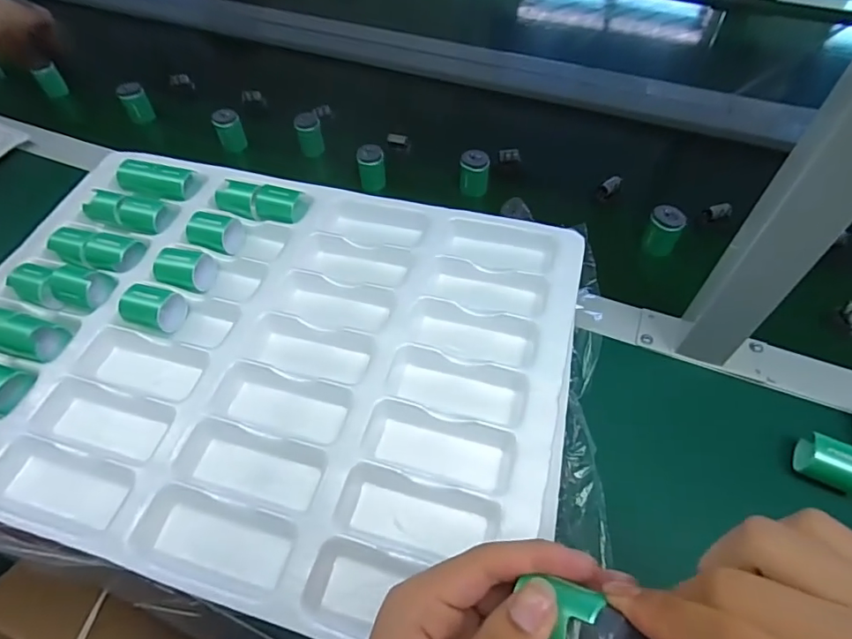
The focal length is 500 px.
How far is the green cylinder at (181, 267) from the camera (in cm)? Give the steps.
Endpoints: (156, 259), (216, 277)
Real size ≈ 5.1 cm
Apparent size = sqrt((216 - 156)^2 + (277 - 259)^2) = 63 px
Distance = focal length * real size / apparent size = 500 * 5.1 / 63 = 40.5 cm
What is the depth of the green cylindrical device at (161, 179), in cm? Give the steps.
Endpoints: (116, 173), (195, 188)
Real size ≈ 7.5 cm
Apparent size = sqrt((195 - 116)^2 + (188 - 173)^2) = 80 px
Distance = focal length * real size / apparent size = 500 * 7.5 / 80 = 46.9 cm
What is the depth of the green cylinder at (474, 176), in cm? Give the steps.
Endpoints: (474, 149), (474, 198)
Real size ≈ 5.2 cm
Apparent size = 198 - 149 = 49 px
Distance = focal length * real size / apparent size = 500 * 5.2 / 49 = 53.1 cm
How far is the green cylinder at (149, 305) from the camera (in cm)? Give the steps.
Endpoints: (120, 297), (186, 318)
Real size ≈ 5.2 cm
Apparent size = sqrt((186 - 120)^2 + (318 - 297)^2) = 69 px
Distance = focal length * real size / apparent size = 500 * 5.2 / 69 = 37.7 cm
